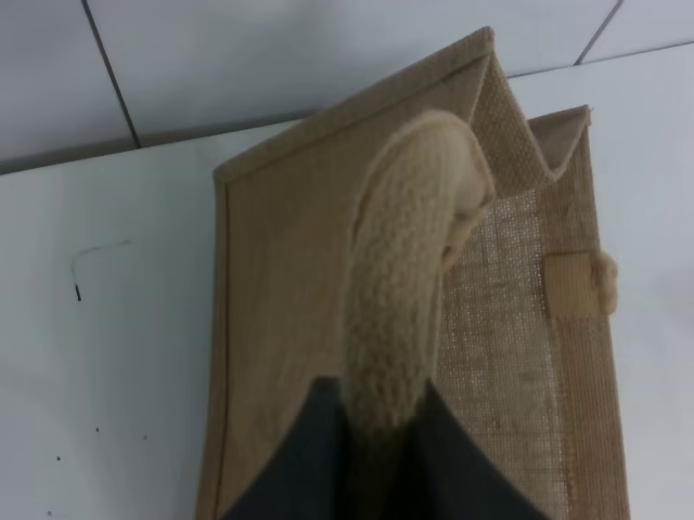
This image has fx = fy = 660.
Input: Need to know if the spot at 129,211 is further from the camera than the spot at 461,452. True or false?
Output: True.
Input: Report the point-to-point distance between the spot at 637,324 and the spot at 129,211. Answer in centimeters.
Output: 32.0
Input: For this image, determine the depth of the spot at 152,194. Answer in centimeters.
Output: 39.7
Input: Report the depth value at the spot at 637,324. Answer in centimeters.
Output: 41.7
